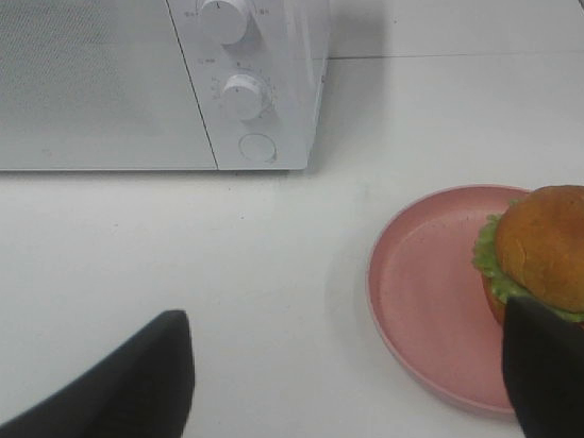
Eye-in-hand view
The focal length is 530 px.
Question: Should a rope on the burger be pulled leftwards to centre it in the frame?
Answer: yes

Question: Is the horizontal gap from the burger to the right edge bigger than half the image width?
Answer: no

